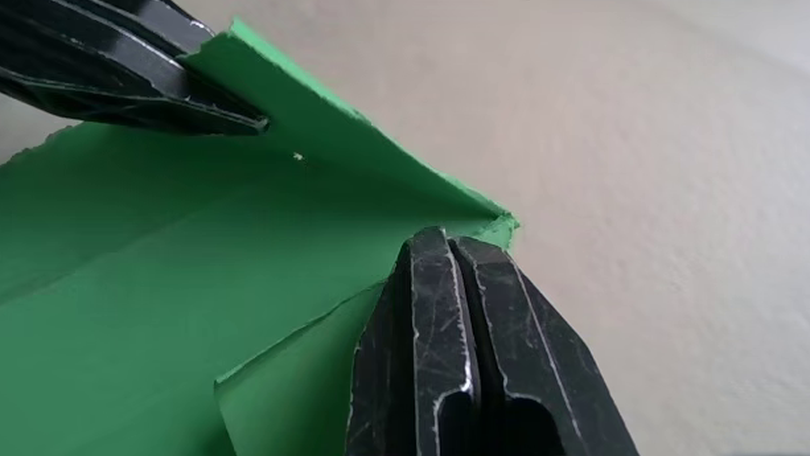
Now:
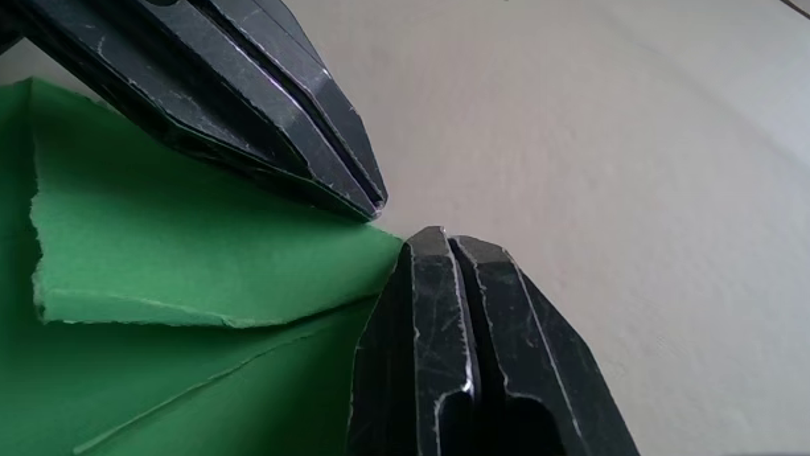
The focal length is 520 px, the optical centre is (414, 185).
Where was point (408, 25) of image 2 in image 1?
[445, 35]
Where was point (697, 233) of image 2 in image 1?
[734, 160]
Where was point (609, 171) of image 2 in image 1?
[642, 121]
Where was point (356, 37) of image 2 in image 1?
[402, 52]
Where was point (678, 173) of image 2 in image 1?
[709, 113]
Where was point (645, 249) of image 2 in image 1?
[686, 180]
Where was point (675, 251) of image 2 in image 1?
[716, 179]
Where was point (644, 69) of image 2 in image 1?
[663, 31]
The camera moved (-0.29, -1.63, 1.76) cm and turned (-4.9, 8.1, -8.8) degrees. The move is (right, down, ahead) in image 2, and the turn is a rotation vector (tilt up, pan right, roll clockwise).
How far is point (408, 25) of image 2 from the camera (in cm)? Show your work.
Match in image 1: (445, 35)
Lens distortion: small
Without the rotation = (445, 35) rotated by (4.9, -8.1, 8.8) degrees = (398, -13)
Parallax in y = -13 - 25 = -38 px
Pixels from centre = -13 - 185 = -198 px
Depth = (focal length * move down - pixels from centre * move ahead) / parallax = (520 * (-1.63) - (-198) * 1.76) / (-38) = (-847.6 - (-348.48)) / (-38) = -499.12 / (-38) = 13.1 cm
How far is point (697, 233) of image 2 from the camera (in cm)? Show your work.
Match in image 1: (734, 160)
Lens distortion: small
Without the rotation = (734, 160) rotated by (4.9, -8.1, 8.8) degrees = (645, 159)
Parallax in y = 159 - 233 = -74 px
Pixels from centre = 159 - 185 = -26 px
Depth = (focal length * move down - pixels from centre * move ahead) / parallax = (520 * (-1.63) - (-26) * 1.76) / (-74) = (-847.6 - (-45.76)) / (-74) = -801.84 / (-74) = 10.8 cm
